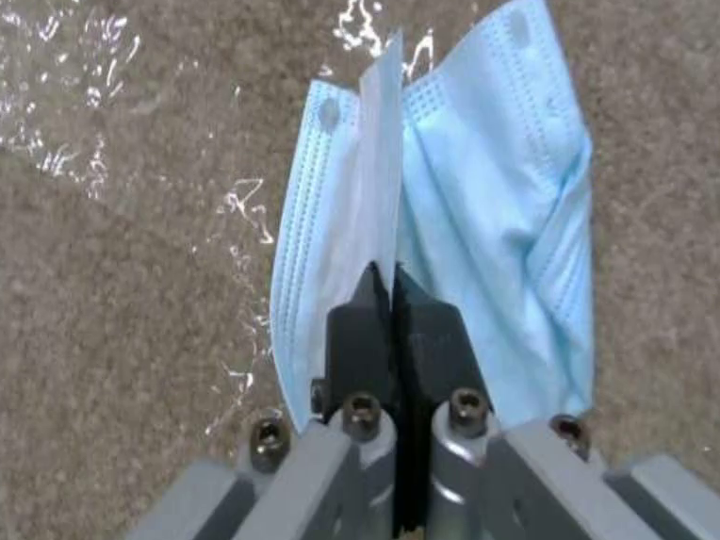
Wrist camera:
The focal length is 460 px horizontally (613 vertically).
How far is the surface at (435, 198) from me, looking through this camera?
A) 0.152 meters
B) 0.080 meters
A) 0.152 meters
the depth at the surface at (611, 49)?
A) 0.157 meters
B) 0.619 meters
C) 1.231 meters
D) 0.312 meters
A) 0.157 meters
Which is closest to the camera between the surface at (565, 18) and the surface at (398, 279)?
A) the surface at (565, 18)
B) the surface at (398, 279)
B) the surface at (398, 279)
